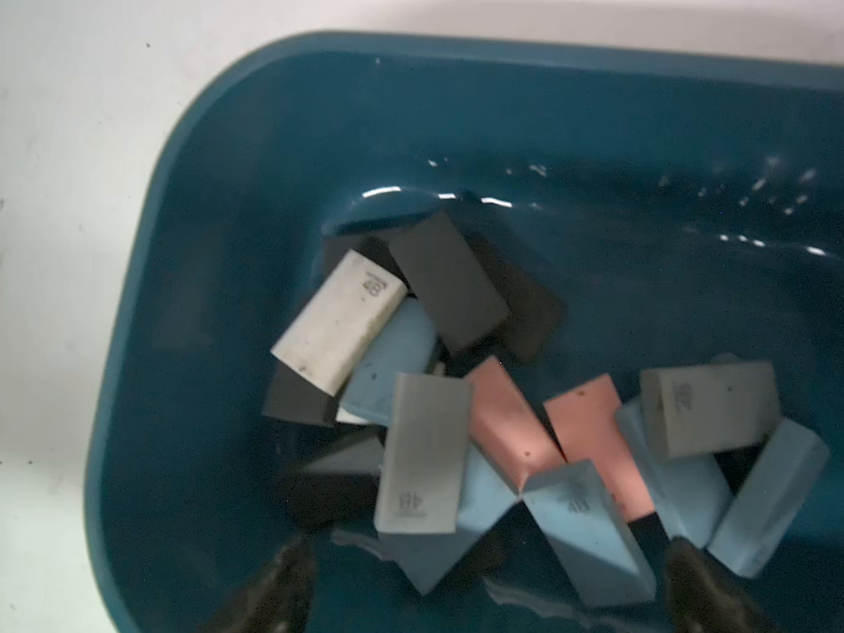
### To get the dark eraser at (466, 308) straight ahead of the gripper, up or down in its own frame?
up

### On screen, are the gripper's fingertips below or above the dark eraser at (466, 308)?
below

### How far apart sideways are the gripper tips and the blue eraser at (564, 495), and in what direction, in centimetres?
2.6 centimetres to the right

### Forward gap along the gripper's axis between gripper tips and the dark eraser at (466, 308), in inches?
2.7 inches

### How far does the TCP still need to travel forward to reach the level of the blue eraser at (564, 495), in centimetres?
3.1 centimetres

